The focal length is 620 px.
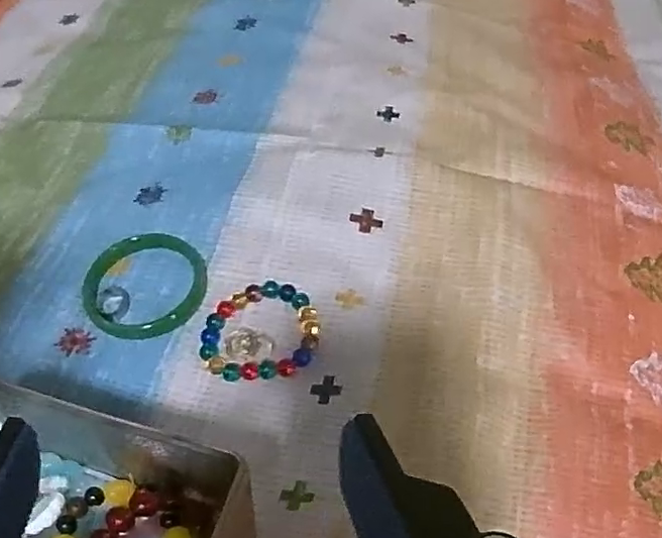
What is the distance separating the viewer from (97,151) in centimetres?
42.1

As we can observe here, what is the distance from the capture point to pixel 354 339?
0.323 metres

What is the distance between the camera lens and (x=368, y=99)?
1.500 ft

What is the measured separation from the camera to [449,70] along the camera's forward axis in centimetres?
48.4

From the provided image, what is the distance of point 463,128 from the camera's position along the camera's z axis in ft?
1.424

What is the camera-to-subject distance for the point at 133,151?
1.382 ft

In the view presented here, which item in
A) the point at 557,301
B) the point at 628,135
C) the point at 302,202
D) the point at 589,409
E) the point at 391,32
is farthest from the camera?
the point at 391,32

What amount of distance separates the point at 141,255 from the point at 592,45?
45.1 centimetres

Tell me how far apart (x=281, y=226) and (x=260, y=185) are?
39 mm

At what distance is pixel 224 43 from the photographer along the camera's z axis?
1.679ft

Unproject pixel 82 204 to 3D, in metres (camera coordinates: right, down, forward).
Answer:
(-0.164, -0.044, 0.388)

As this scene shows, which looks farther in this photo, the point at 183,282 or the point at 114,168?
the point at 114,168

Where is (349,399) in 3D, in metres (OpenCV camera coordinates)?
(0.010, 0.063, 0.301)

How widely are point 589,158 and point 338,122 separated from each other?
0.186 m

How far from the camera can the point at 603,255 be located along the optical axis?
1.193ft

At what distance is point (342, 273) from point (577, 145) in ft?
0.703

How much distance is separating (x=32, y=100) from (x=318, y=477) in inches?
15.33

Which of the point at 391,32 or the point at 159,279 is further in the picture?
the point at 391,32

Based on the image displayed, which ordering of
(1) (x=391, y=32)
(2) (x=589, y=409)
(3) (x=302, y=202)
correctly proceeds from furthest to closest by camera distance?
(1) (x=391, y=32) → (3) (x=302, y=202) → (2) (x=589, y=409)

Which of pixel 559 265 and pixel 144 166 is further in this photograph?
pixel 144 166

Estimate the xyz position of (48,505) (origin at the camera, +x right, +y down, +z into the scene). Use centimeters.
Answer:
(-12.6, 11.0, 25.0)

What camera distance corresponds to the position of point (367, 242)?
1.197ft
